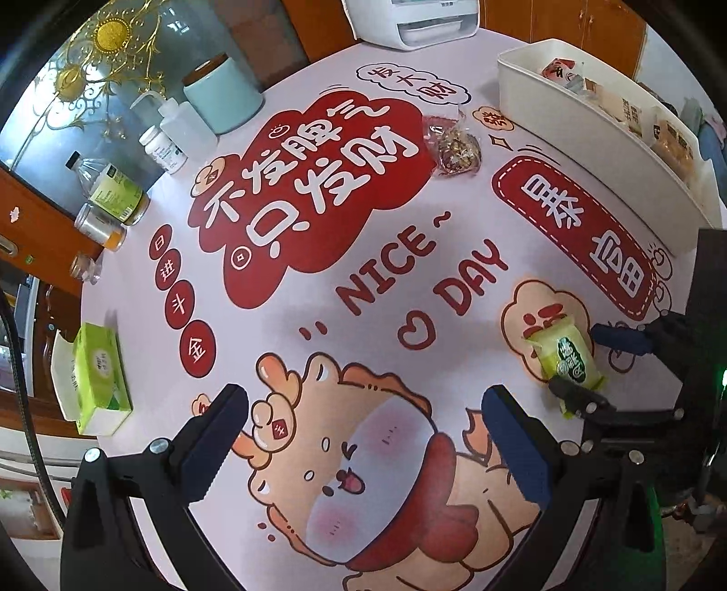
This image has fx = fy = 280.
**Question:** Give me the depth of the point at <366, 177>. In m, please. Reply in plain English.
**Answer:** Approximately 0.264 metres.

**Question:** How far would I have to move to get from the point at <306, 190> to the point at <321, 341> in a straight line in m? Reply in plain English.
**Answer:** Best guess: 0.164 metres.

**Question:** So how far is the point at <422, 529> from the point at <521, 518> in m? Reply in plain English.
**Answer:** Approximately 0.080 metres.

